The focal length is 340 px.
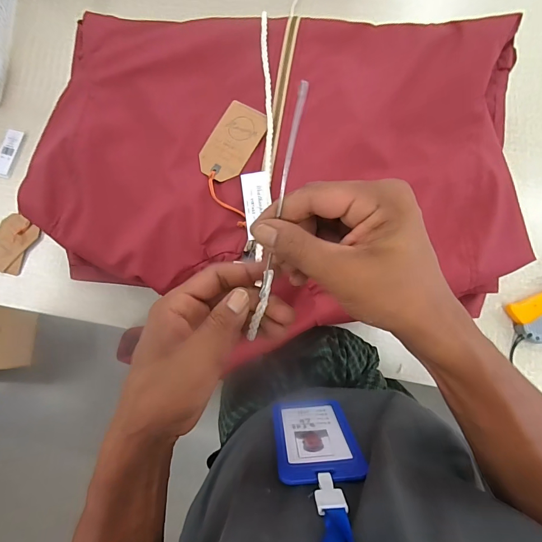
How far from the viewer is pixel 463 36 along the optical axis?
0.386 m

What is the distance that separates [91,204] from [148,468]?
297 millimetres

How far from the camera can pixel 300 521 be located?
21.2cm

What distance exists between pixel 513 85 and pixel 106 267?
700 millimetres

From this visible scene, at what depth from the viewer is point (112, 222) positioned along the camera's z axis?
391mm

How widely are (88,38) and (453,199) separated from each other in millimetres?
487

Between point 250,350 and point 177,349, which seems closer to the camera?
point 177,349

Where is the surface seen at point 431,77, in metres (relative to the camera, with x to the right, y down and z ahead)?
(0.182, -0.220, 0.382)

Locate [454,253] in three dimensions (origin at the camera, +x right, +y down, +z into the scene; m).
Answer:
(0.196, -0.019, 0.358)

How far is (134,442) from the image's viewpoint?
207mm

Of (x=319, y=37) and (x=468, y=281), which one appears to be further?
(x=319, y=37)

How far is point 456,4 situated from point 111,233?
2.326ft

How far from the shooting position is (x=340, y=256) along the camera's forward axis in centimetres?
18.5

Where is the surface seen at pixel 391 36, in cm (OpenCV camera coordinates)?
(14.5, -28.2, 40.4)

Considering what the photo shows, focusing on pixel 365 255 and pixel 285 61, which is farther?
pixel 285 61

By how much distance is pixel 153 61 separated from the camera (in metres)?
0.418

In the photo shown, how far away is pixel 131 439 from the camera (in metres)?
0.206

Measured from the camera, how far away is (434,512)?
0.205 meters

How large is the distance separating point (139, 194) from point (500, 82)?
44.0cm

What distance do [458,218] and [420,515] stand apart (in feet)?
0.926

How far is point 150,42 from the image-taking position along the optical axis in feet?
1.394

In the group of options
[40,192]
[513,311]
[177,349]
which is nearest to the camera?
[177,349]

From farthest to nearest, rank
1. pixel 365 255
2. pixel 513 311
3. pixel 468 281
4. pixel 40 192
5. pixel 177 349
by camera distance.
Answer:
pixel 513 311 → pixel 40 192 → pixel 468 281 → pixel 177 349 → pixel 365 255
